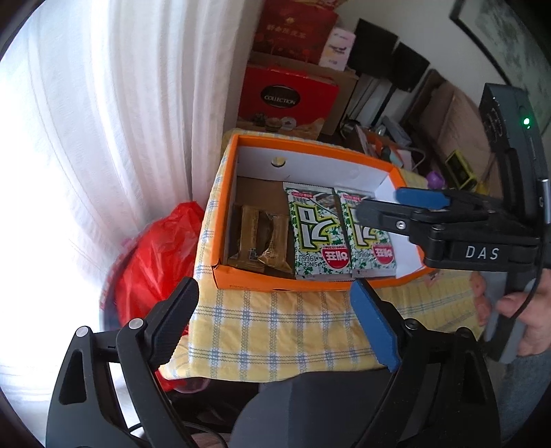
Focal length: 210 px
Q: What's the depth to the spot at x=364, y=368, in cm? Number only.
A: 18.1
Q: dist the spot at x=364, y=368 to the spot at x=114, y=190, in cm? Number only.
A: 41.5
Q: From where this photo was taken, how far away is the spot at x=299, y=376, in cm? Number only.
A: 17.1
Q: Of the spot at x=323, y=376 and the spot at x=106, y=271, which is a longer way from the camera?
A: spot at x=106, y=271
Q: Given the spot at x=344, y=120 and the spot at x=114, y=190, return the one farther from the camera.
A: spot at x=344, y=120
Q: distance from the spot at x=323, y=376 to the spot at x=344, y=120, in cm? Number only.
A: 111.7
